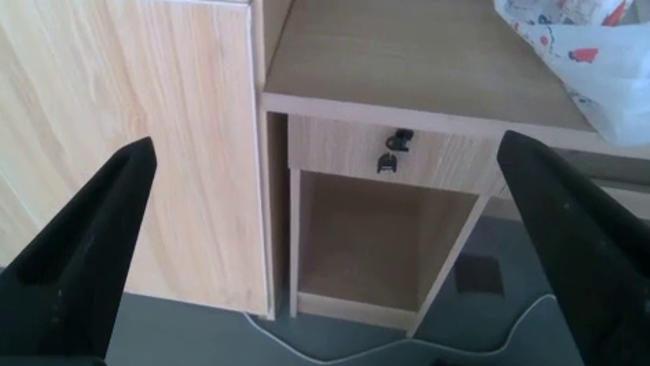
The z-distance from the camera to the surface at (153,348) is 0.963 metres.
Seen from the camera, the surface at (362,235) lies at a depth of 1.046 metres.
From the lens, the surface at (470,291) is about 1.089 metres away.
The surface at (617,80) lies at roughly 0.471 metres from the camera.
Between the surface at (243,15) and the surface at (68,293), the nearer to the camera turns out to be the surface at (68,293).
